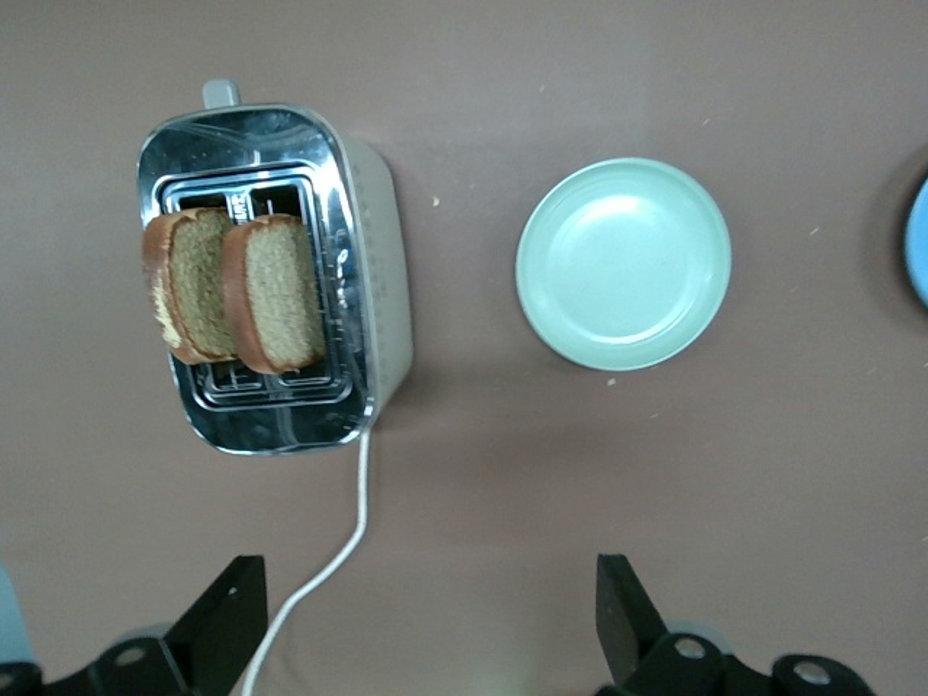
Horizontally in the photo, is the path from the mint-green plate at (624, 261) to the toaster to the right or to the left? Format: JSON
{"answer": "left"}
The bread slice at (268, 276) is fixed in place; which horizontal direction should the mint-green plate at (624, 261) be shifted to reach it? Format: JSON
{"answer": "left"}
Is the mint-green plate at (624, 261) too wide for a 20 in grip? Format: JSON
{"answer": false}
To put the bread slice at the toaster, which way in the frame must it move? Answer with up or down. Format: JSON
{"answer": "up"}
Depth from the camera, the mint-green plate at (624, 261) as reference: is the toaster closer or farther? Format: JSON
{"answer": "closer"}
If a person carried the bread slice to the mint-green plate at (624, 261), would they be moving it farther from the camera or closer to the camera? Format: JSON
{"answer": "farther"}
